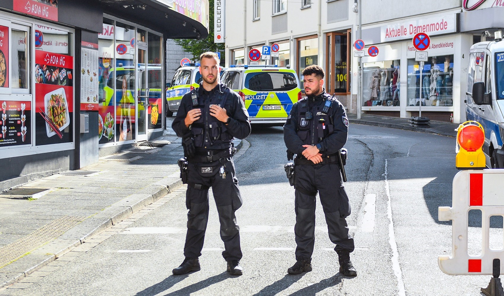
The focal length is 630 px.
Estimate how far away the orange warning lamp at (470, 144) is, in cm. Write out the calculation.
Edge pixels: (471, 120), (471, 169)
Real size ≈ 31.7 cm
Size in the image = 169 - 120 = 49 px
Distance = focal length * real size / size in the image = 630 * 31.7 / 49 = 407.6 cm
